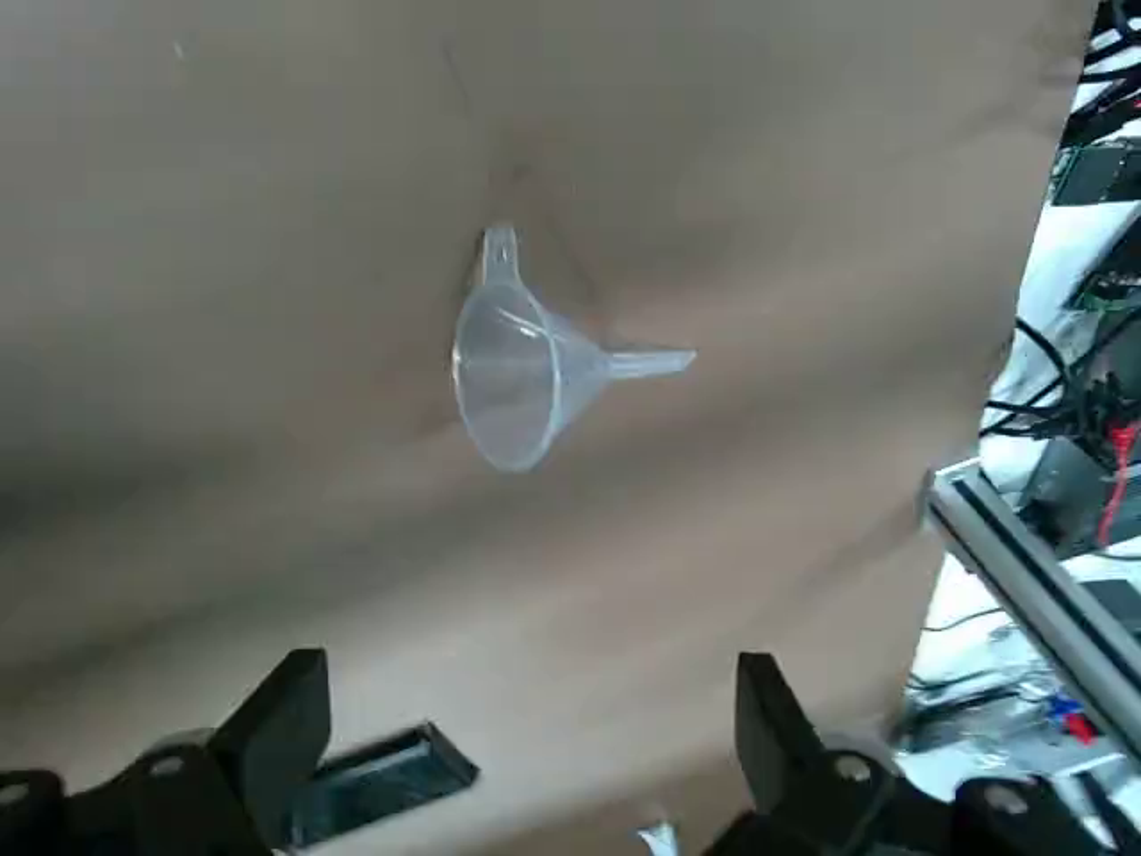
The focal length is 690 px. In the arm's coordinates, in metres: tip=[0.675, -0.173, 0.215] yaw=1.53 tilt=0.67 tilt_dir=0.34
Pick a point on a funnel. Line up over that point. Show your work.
Funnel: at (528, 373)
Spot straight below the gripper: (424, 235)
Error right in the picture ≈ 0.043 m
Error up in the picture ≈ -0.086 m
Picture right, in the arm's axes = (cos(yaw), sin(yaw)) = (cos(1.53), sin(1.53)) = (0.041, 0.999)
Picture up, in the arm's axes = (-sin(yaw), cos(yaw)) = (-0.999, 0.041)
Move = error right · picture right + error up · picture up = 0.043 · (0.041, 0.999) + (-0.086) · (-0.999, 0.041) = (0.088, 0.039) m
Goal = tip + move = (0.675, -0.173) + (0.088, 0.039) = (0.763, -0.134) m
Length of the move = √(0.088² + 0.039²) = 0.096 m
Lined up before the move (within 0.02 m)? 0.096 ≥ 0.02, so no
